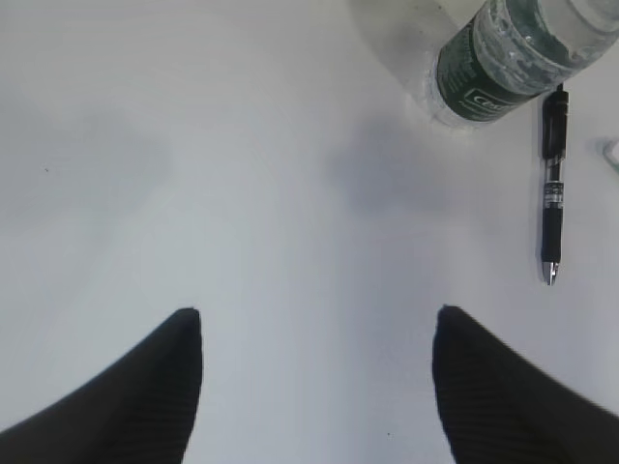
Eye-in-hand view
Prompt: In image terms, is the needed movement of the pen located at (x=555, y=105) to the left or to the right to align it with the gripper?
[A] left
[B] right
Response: [A] left

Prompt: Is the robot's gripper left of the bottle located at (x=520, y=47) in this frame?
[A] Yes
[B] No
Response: [A] Yes

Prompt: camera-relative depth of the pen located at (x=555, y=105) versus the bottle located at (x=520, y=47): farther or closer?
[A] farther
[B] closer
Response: [A] farther

